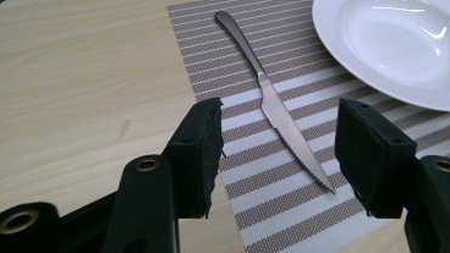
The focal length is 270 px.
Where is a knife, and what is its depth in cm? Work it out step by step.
Position in the image: (272, 99)
Edges: (263, 110), (281, 100)
Size in pixels = sqrt((281 - 263)**2 + (110 - 100)**2) = 21 px
Actual size ~ 2.0 cm
Depth = focal length * actual size / size in pixels = 270 * 2.0 / 21 = 25.7 cm
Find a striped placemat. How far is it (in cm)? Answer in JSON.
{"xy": [268, 193], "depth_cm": 20.3}
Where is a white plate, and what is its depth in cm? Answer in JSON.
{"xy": [420, 33], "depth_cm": 31.5}
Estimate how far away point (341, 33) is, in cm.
28.5
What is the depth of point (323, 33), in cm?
25.9
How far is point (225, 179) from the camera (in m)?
0.206
